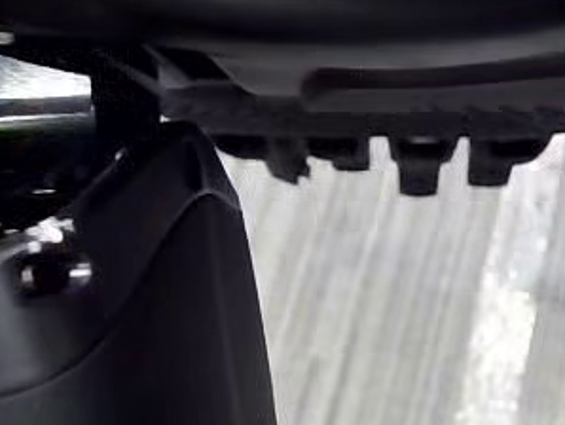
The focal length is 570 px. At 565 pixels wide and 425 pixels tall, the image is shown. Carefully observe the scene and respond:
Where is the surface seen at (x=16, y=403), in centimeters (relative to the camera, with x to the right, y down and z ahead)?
(-2.2, 1.6, 4.9)

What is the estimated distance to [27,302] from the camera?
0.158 feet

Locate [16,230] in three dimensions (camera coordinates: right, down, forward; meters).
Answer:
(-0.022, 0.002, 0.050)

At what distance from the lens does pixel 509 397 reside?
0.528 meters

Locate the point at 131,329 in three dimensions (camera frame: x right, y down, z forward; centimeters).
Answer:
(-1.4, 1.1, 5.5)

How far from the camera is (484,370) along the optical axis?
1.765 feet

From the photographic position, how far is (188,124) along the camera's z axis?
67 mm

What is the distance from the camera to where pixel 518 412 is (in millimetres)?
524

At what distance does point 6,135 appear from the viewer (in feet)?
0.198

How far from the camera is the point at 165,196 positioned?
0.199 feet

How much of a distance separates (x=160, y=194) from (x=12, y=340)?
1.9cm

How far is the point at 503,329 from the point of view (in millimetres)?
542

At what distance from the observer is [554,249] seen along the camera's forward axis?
0.546 m

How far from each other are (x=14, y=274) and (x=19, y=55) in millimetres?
24
